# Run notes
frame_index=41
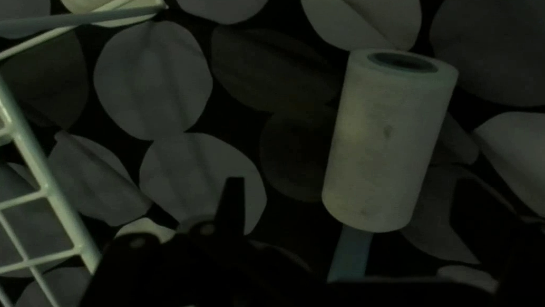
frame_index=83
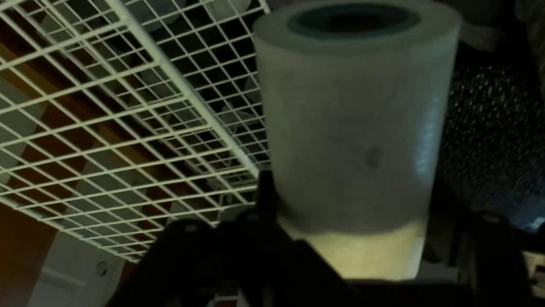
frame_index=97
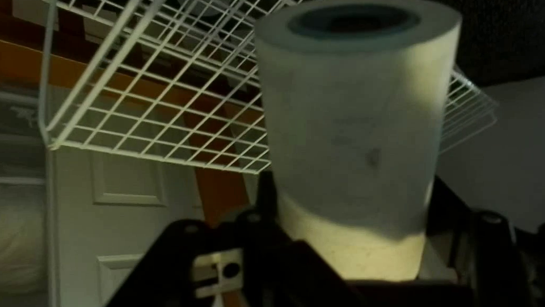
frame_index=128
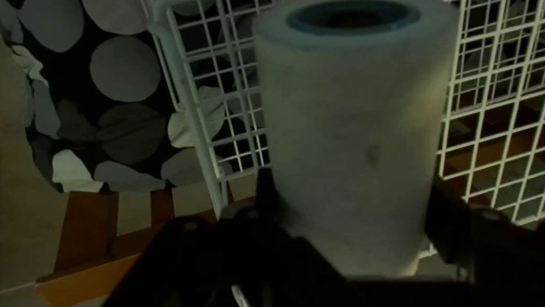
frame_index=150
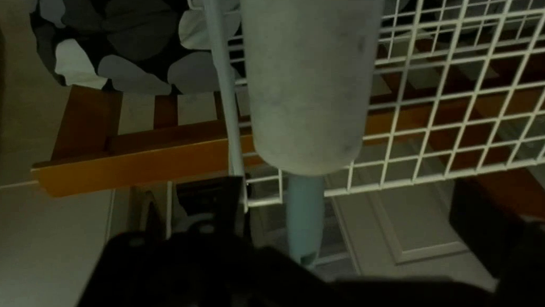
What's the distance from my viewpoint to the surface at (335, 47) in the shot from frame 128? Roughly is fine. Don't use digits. ten centimetres
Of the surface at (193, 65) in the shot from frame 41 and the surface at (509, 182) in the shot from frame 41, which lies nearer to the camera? the surface at (509, 182) in the shot from frame 41
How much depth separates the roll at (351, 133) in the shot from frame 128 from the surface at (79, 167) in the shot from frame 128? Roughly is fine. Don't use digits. fifty-five centimetres
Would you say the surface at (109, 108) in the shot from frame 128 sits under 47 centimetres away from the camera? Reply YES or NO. NO
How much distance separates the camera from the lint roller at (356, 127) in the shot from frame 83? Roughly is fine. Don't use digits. eleven centimetres
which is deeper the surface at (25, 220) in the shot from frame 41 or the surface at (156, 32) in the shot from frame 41 the surface at (25, 220) in the shot from frame 41
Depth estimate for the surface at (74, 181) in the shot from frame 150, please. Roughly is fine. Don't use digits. fifty-six centimetres
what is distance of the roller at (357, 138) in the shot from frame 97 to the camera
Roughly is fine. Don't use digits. eleven centimetres
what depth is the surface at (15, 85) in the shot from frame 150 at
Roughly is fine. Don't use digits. one hundred fifty centimetres
